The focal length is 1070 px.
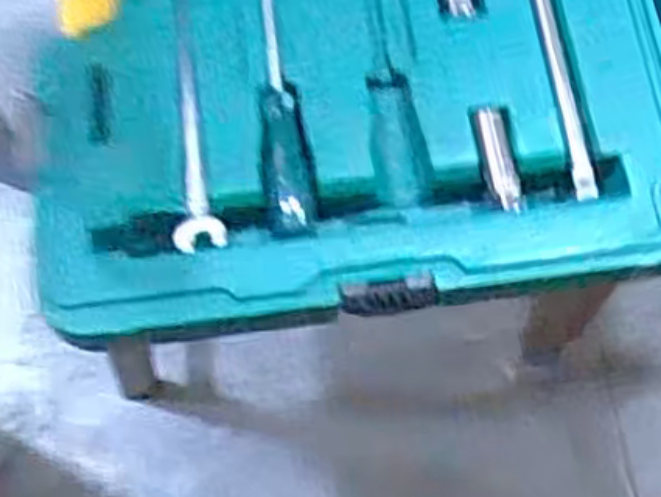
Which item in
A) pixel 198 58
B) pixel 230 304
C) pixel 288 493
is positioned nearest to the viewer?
pixel 230 304

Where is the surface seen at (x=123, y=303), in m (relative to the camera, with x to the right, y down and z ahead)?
(-0.112, 0.029, 0.586)

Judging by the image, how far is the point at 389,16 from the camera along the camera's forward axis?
25.58 inches

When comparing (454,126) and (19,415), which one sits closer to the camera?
(454,126)

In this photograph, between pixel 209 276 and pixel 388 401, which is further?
pixel 388 401

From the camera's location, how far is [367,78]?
25.60 inches

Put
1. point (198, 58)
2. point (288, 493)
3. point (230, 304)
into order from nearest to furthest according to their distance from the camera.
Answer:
1. point (230, 304)
2. point (198, 58)
3. point (288, 493)

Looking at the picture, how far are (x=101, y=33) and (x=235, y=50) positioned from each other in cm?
8.3

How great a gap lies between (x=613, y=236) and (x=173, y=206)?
248mm

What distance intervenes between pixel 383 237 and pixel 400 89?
0.101 m

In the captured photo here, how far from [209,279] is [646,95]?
0.915 feet

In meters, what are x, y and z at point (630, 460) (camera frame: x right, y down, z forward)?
(0.286, 0.201, 1.019)

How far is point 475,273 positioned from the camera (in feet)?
1.928

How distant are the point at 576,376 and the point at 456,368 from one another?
0.119 m

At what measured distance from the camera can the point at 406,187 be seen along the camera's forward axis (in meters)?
0.621

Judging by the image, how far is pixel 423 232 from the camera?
603 millimetres

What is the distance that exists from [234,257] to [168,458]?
44.3cm

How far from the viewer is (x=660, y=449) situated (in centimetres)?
102.1

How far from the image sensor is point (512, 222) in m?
0.601

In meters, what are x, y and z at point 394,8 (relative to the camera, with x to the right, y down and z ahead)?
(0.039, -0.147, 0.652)

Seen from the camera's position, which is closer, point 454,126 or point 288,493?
point 454,126

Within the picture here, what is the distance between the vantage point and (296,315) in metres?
0.589

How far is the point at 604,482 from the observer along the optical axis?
1.010m
